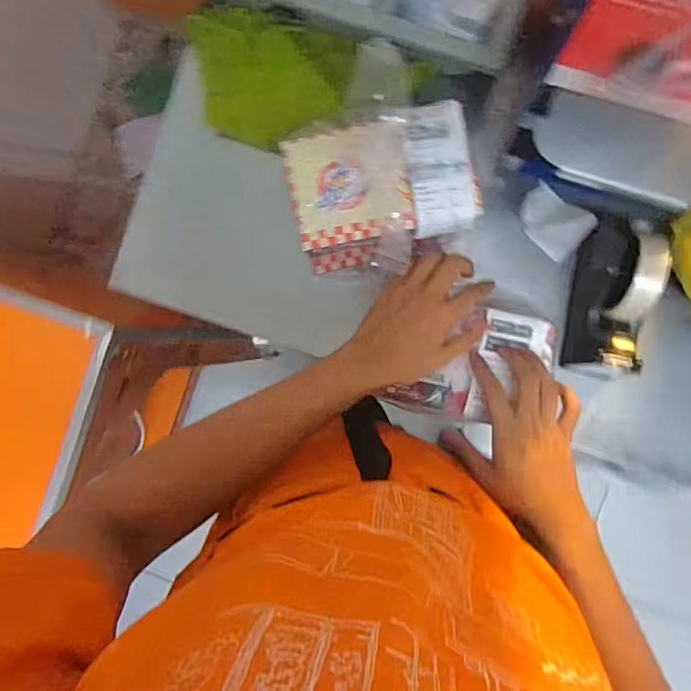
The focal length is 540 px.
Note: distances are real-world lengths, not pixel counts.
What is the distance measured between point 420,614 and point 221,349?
79.1cm

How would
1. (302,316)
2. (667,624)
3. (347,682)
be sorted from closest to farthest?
(347,682) → (302,316) → (667,624)

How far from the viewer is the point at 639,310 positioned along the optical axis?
0.513 meters

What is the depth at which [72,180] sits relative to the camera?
1.668 m

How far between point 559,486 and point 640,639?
0.127 m

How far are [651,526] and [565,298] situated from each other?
1.388 meters

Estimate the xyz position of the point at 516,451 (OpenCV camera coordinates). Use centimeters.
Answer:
(15.8, 9.7, 49.8)

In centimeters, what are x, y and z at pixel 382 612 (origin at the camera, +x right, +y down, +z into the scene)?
(1.7, 12.0, 24.4)

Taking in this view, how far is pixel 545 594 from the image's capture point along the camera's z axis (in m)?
0.354

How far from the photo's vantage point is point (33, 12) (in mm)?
1412

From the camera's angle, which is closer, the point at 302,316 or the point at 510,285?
the point at 510,285

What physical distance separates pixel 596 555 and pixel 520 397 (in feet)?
0.478

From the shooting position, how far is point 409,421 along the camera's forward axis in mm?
559

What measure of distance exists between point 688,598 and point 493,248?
1517mm

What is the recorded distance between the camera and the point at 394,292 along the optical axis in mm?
519

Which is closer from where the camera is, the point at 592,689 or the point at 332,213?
the point at 592,689

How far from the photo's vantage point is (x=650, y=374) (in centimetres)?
62.2

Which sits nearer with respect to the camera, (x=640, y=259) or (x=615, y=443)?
(x=640, y=259)

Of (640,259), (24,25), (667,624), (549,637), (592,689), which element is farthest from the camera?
(667,624)

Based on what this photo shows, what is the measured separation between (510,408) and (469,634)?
0.890ft

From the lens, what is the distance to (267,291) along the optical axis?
2.834 ft

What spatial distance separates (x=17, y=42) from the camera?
140.6cm

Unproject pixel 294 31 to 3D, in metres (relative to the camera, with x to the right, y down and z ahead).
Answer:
(-0.059, -0.361, 0.606)
